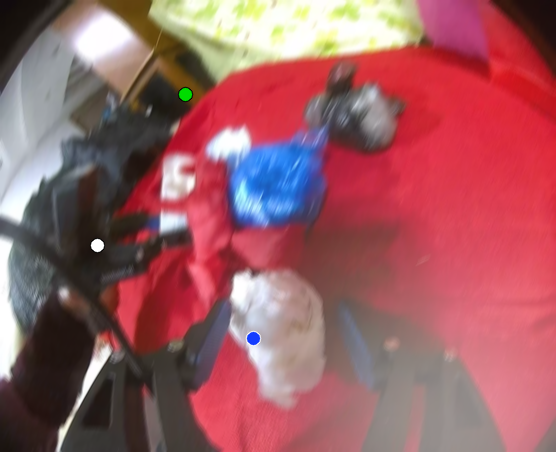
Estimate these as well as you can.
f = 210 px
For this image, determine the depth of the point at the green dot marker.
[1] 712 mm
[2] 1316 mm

[1]

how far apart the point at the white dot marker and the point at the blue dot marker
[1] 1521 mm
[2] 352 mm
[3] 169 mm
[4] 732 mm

[3]

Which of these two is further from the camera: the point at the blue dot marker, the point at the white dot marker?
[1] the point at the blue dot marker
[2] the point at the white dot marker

[2]

